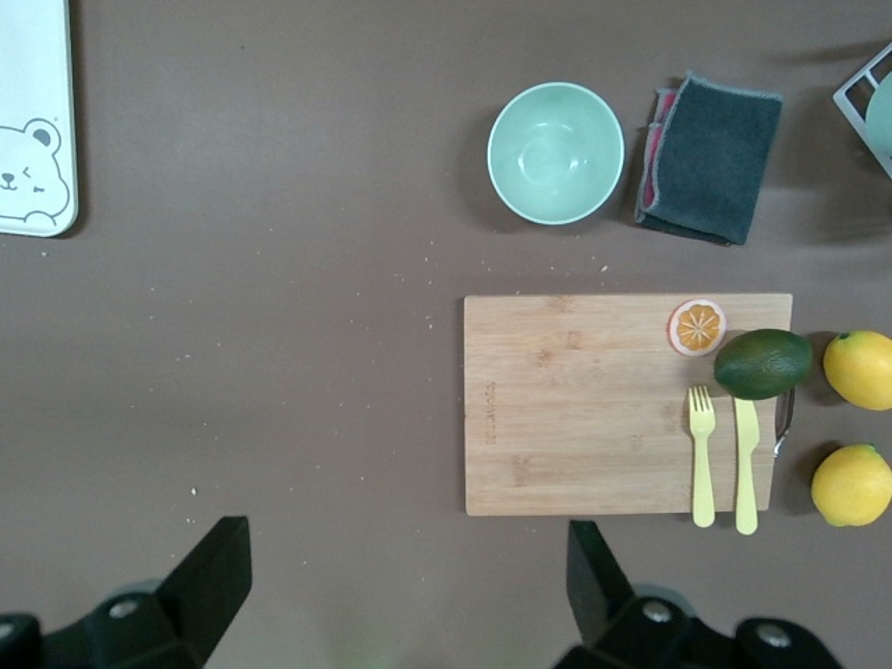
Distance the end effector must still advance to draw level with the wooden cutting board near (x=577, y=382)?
Looks like 384 millimeters.
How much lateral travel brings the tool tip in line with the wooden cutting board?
Best guess: 145 millimeters right.
